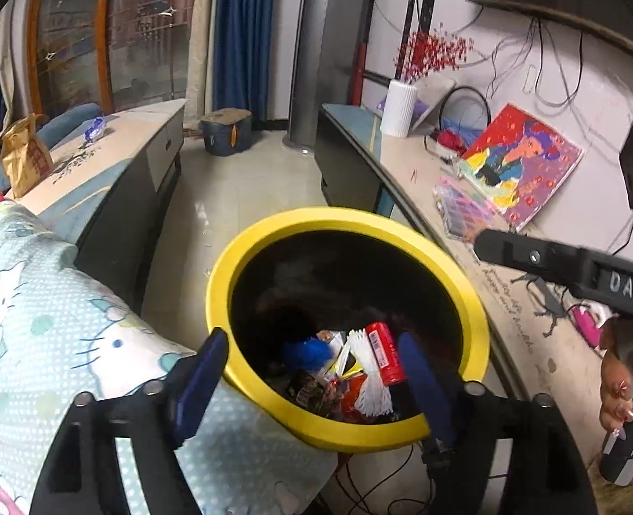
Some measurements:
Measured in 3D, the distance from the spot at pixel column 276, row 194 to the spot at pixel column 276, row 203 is 7cm.
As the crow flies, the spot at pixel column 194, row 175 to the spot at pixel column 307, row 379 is 136cm.
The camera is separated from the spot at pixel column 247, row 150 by 161cm.
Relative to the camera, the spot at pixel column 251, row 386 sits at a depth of 16cm.
